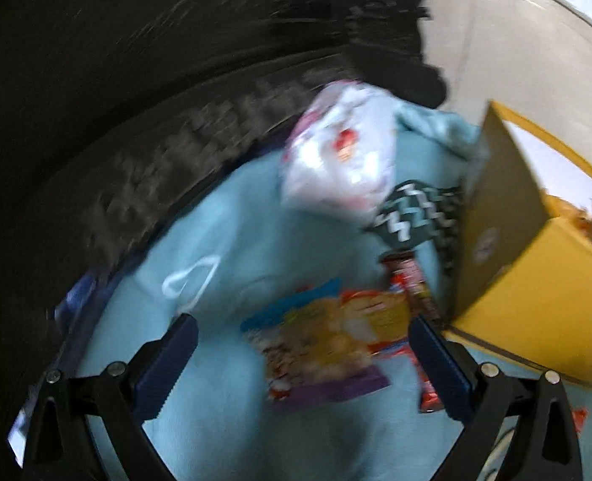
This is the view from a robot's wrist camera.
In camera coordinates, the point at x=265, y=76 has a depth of 22.6 centimetres.
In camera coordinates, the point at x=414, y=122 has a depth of 32.7 centimetres.
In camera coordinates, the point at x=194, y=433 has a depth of 11.3 centimetres.
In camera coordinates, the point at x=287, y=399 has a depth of 11.9 centimetres.
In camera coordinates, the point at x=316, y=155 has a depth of 20.3 centimetres.
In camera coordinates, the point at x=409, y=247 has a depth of 20.7 centimetres.
